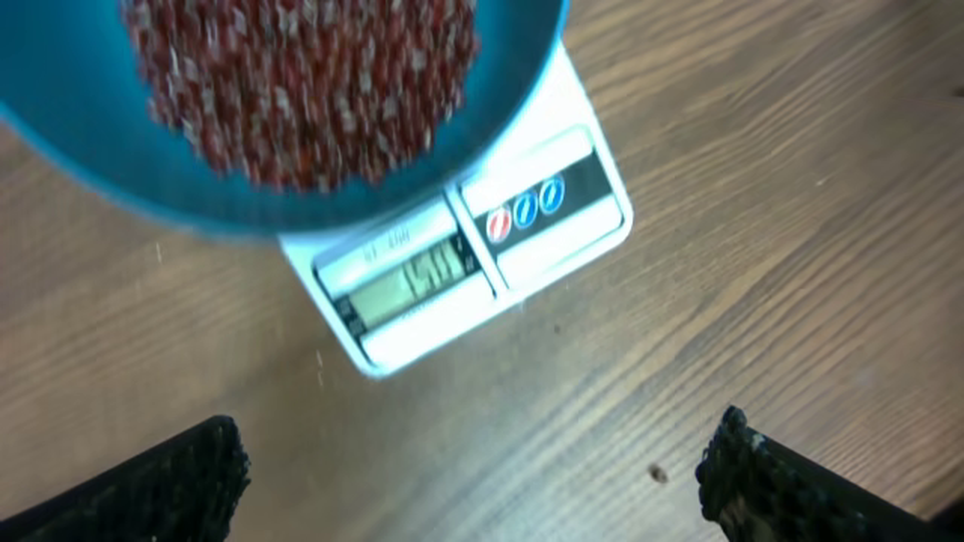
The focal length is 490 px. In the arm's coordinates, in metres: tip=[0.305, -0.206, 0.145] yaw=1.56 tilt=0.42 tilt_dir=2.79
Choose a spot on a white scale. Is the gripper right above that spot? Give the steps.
White scale: at (410, 277)
Where the gripper would land: (438, 325)
Offset right in the picture ≈ -0.013 m
Offset up in the picture ≈ 0.023 m
Picture right, in the arm's axes = (cos(yaw), sin(yaw)) = (cos(1.56), sin(1.56)) = (0.011, 1.000)
Picture up, in the arm's axes = (-sin(yaw), cos(yaw)) = (-1.000, 0.011)
Move = offset right × picture right + offset up × picture up = -0.013 × (0.011, 1.000) + 0.023 × (-1.000, 0.011) = (-0.023, -0.013) m
New position = tip + move = (0.305, -0.206) + (-0.023, -0.013) = (0.282, -0.219) m
Distance to move = √((-0.023)² + (-0.013)²) = 0.026 m
Lined up (within 0.02 m)? 0.026 ≥ 0.02, so no
